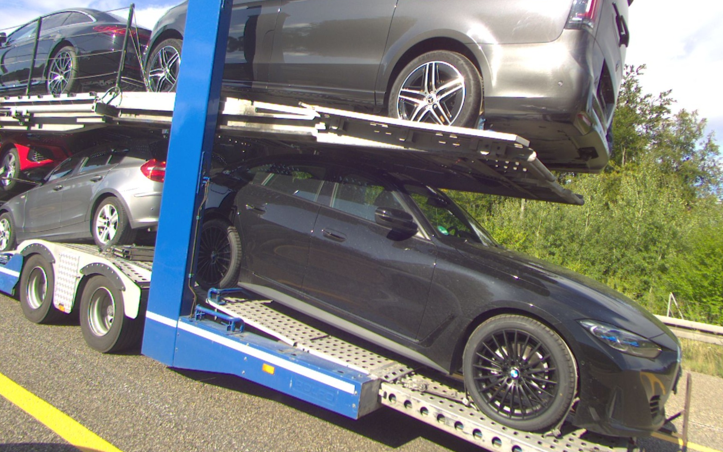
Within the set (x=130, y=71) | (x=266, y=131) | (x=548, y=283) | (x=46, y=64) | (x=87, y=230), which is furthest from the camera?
(x=46, y=64)

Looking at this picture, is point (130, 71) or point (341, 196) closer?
point (341, 196)

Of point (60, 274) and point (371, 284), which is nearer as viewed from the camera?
point (371, 284)

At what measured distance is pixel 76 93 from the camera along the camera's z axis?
5.72 meters

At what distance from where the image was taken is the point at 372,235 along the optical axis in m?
3.30

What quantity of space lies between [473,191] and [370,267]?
221cm

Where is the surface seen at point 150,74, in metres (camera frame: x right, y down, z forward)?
(-2.50, -1.74, 5.61)

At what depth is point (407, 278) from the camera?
3128 mm

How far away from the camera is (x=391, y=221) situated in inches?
133

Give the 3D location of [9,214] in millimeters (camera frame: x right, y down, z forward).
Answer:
(-5023, -155, 6811)

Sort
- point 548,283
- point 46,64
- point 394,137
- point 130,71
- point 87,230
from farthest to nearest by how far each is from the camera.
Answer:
point 46,64
point 87,230
point 130,71
point 394,137
point 548,283

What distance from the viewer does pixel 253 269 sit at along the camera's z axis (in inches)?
155

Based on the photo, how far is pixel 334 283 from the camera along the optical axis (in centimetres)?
347

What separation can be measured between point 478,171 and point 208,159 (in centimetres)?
242

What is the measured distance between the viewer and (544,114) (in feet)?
8.83

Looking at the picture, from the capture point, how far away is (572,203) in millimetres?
4422

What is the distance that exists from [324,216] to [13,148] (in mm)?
6016

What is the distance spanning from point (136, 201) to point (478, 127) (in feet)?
12.7

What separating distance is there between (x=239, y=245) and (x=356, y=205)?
1195 millimetres

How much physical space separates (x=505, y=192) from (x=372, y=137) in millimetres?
2156

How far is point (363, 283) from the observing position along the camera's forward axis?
10.7ft

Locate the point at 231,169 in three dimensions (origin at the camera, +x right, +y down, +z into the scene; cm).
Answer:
(-106, -45, 384)

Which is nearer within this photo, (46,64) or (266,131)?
(266,131)
